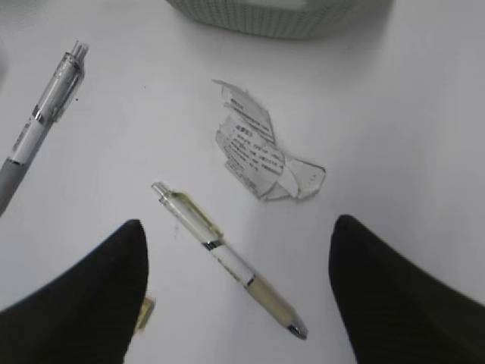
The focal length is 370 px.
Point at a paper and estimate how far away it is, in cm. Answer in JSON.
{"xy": [258, 152], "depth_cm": 22.8}
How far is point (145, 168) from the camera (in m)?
0.262
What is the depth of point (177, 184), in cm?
26.1
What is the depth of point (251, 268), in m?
0.260
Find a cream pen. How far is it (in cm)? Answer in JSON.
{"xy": [228, 258], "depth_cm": 25.2}
